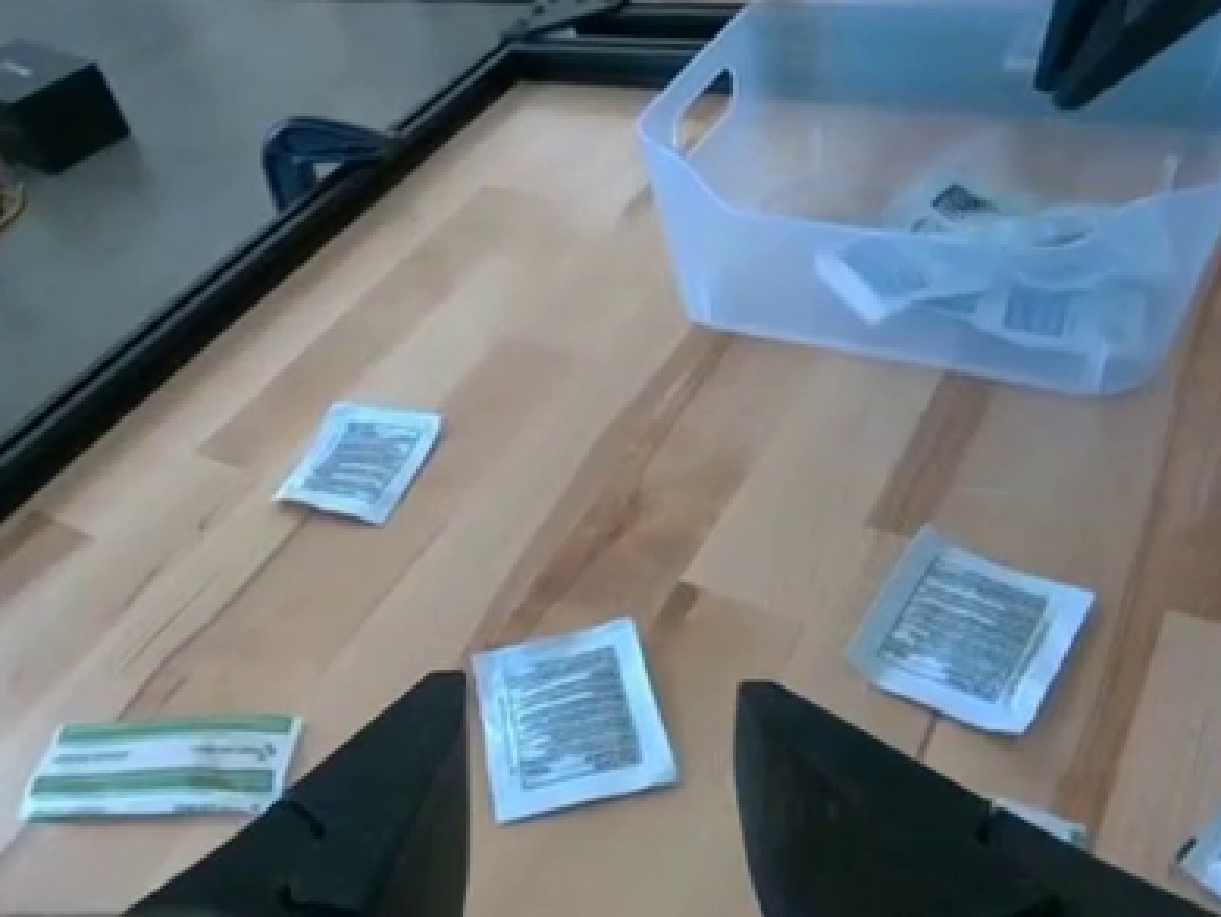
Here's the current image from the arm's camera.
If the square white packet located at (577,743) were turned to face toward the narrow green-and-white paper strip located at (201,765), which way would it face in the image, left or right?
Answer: Left.
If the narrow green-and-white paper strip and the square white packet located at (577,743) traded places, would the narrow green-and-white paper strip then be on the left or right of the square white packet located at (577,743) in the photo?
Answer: Right.
